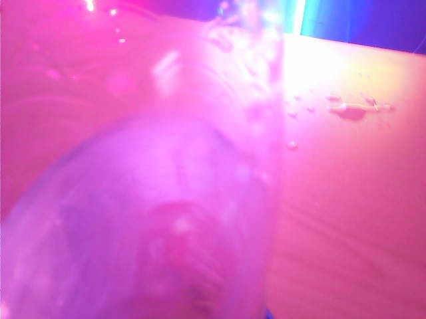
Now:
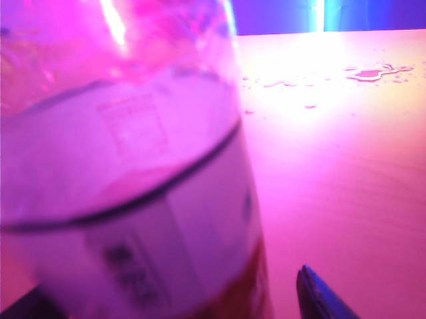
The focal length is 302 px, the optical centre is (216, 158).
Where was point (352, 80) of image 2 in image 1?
[335, 116]
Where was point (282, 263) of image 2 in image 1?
out of view
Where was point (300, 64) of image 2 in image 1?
[283, 81]
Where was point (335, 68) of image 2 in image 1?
[318, 95]
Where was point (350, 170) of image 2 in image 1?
[329, 244]
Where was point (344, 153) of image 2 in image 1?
[324, 219]
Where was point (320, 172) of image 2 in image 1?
[299, 243]
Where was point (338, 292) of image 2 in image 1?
out of view
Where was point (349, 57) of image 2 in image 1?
[334, 81]
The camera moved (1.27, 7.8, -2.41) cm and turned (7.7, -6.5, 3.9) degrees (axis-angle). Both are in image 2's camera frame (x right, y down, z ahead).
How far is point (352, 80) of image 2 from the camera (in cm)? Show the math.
Match in image 1: (335, 116)
Lens distortion: small
Corrected for the turn = (335, 116) rotated by (-7.7, 6.5, -3.9) degrees = (373, 146)
Shift in y = 146 - 80 = 66 px
Pixels from centre = 146 - 158 = -12 px
Depth = (focal length × move down - pixels from centre × move ahead) / shift = (302 × 7.8 - (-12) × (-2.41)) / 66 = (2355.6 - 28.92) / 66 = 2326.68 / 66 = 35.3 cm
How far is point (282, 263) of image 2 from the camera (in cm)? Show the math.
Match in image 1: out of view, so can't triangulate
Depth by eye ≈ 17.7 cm
